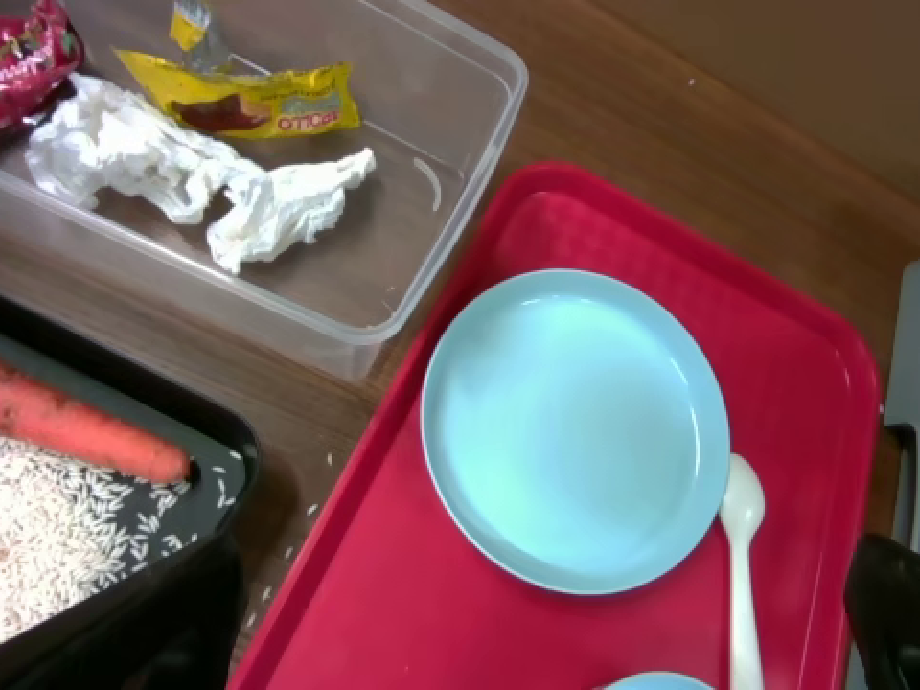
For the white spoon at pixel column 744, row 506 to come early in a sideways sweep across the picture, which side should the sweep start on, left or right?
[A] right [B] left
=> A
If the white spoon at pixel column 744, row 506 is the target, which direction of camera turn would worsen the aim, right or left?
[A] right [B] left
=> B
